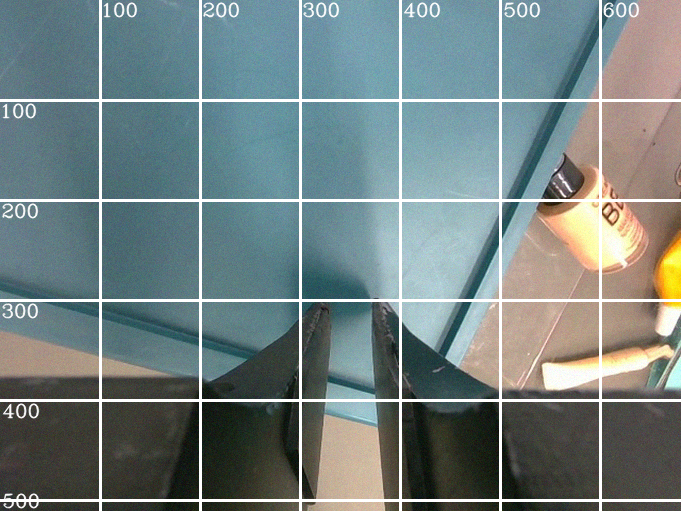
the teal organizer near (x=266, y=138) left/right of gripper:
left
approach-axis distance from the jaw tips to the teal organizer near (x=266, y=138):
1.3 inches
